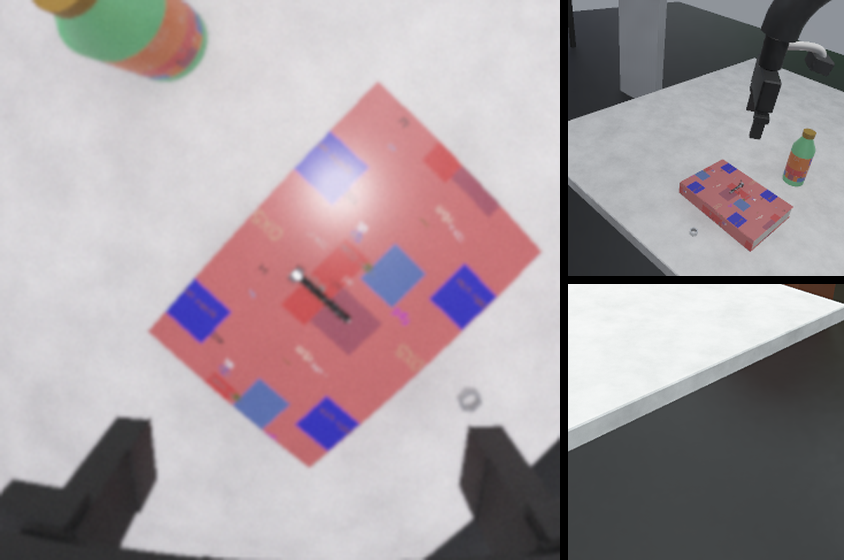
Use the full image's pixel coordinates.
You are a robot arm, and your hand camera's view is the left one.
Which of the point at x=283, y=356 or the bottle located at x=119, y=12 is the shorter distance from the camera?

The bottle located at x=119, y=12

Does the gap between the lens and the nut located at x=471, y=406 exceed 20 centimetres? True or false?

True

Give the depth of the book located at x=370, y=258 relative to the camera. Measure in cm. Round it. Don't use digits.

Thirty centimetres

please estimate depth for the point at x=464, y=81
Measure in cm. Round it. Don't use digits.

Thirty centimetres

How far is the nut located at x=471, y=406 away from the point at x=283, y=356? Measure in cm. Round it. Don't use digits.

Fourteen centimetres

Can you tell how far the bolt located at x=318, y=292 is from the camera? Measure in cm. Round it. Don't use digits.

Thirty centimetres

Length of the straight line joining the bottle located at x=119, y=12 and the bolt located at x=318, y=292? Measure in cm. Round it. Don't use digits.

Nineteen centimetres

